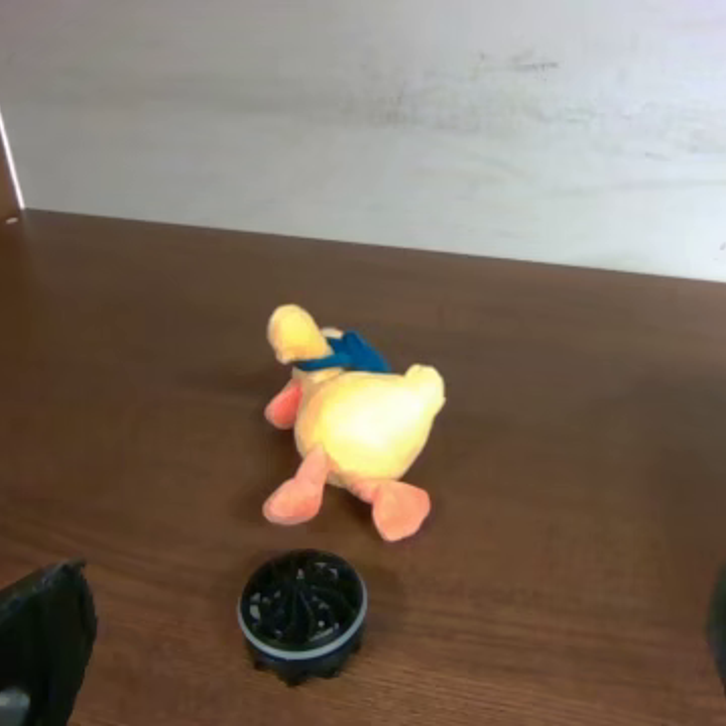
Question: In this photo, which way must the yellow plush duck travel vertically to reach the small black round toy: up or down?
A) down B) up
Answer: A)

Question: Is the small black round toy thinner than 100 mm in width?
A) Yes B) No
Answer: A)

